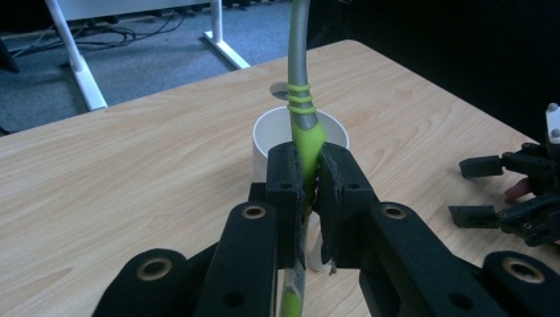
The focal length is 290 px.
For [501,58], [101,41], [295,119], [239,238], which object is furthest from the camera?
[101,41]

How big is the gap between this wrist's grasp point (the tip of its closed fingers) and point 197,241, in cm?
18.0

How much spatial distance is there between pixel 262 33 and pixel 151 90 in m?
0.901

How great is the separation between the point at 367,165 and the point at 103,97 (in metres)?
1.359

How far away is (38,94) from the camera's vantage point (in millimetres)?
1301

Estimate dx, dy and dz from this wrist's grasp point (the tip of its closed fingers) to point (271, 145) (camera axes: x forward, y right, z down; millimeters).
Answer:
(142, -17, -19)

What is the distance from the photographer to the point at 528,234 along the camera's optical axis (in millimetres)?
241

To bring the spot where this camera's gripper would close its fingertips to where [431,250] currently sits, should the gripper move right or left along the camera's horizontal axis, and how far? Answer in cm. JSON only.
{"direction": "right", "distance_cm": 2.2}

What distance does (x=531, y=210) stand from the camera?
9.88 inches

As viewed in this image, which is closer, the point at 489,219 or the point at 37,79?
the point at 489,219

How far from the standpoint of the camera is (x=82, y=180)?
288mm

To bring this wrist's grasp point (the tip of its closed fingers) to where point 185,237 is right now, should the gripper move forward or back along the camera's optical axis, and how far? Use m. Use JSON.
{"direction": "forward", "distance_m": 0.145}

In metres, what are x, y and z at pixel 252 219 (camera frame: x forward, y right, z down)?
(0.070, -0.007, 0.015)

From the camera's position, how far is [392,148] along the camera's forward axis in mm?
376

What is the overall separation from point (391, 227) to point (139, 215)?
0.848 feet

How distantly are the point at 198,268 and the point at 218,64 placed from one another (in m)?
1.675

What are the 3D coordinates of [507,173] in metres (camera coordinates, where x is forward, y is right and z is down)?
(0.367, 0.294, 0.019)

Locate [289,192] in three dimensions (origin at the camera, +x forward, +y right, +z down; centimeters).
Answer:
(7.9, 0.3, 0.9)

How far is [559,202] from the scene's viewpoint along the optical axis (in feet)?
0.806

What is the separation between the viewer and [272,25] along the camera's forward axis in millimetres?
2035

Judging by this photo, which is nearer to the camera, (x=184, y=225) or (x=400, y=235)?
(x=400, y=235)

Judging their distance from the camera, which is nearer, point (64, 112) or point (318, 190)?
point (318, 190)

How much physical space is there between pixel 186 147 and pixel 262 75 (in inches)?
7.44

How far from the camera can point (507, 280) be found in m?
0.054

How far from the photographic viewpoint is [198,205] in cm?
28.3

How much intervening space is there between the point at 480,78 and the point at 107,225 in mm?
1311

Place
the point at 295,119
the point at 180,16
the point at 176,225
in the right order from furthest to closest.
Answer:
the point at 180,16
the point at 176,225
the point at 295,119
